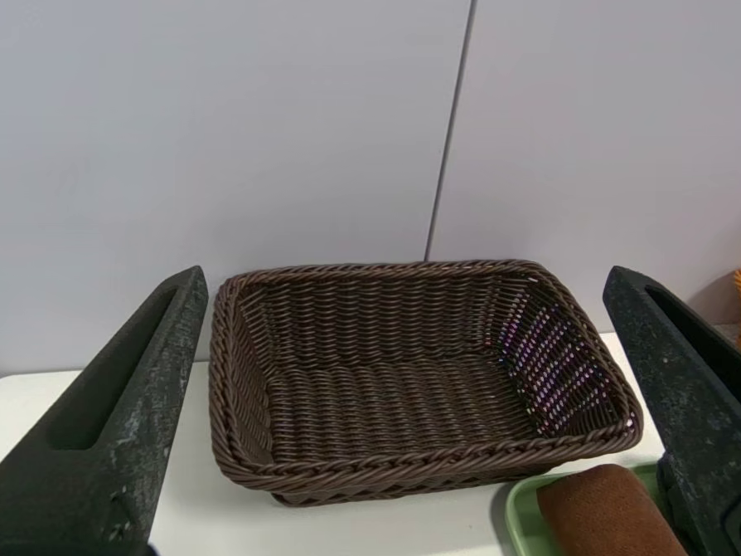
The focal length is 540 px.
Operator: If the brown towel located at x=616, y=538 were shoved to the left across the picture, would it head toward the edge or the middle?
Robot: the middle
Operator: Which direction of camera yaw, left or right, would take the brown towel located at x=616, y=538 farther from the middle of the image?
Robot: left
